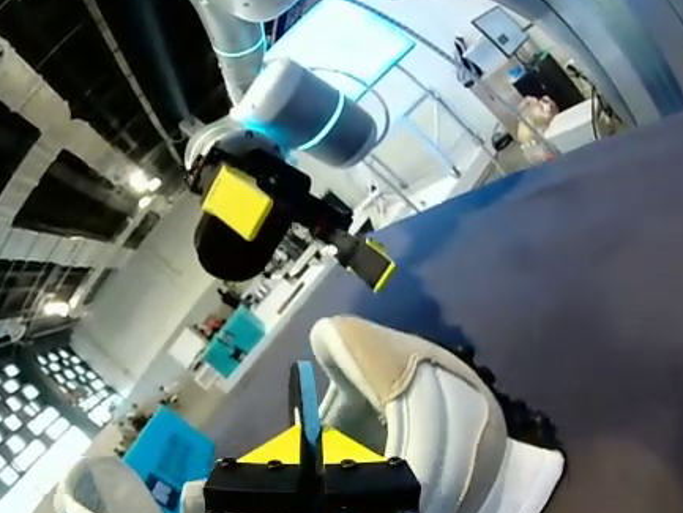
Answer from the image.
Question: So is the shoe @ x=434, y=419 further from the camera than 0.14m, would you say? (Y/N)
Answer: N

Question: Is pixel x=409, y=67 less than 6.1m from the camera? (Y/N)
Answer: Y

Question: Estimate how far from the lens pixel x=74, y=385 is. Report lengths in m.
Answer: approx. 5.56m

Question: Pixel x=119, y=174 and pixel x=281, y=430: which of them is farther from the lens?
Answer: pixel x=119, y=174

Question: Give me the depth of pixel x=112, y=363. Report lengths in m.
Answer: approx. 6.06m

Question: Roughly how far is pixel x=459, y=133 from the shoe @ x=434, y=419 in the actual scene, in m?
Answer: approx. 3.46m

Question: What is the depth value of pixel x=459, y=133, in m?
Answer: approx. 3.08m

